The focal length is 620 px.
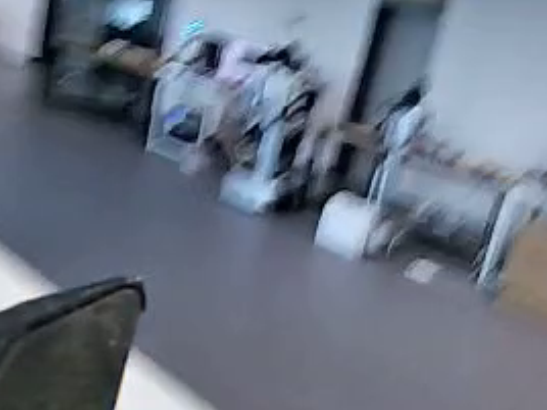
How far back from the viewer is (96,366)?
88 mm

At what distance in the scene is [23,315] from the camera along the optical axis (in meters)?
0.081

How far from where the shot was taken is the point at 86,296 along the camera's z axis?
0.089 meters

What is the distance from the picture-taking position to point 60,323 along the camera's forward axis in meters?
0.081

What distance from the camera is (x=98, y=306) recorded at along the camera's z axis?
0.090 meters
